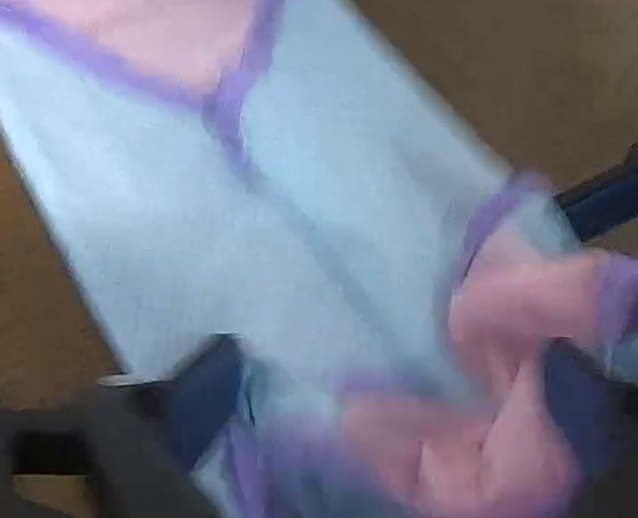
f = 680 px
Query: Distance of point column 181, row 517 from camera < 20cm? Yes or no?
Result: Yes.
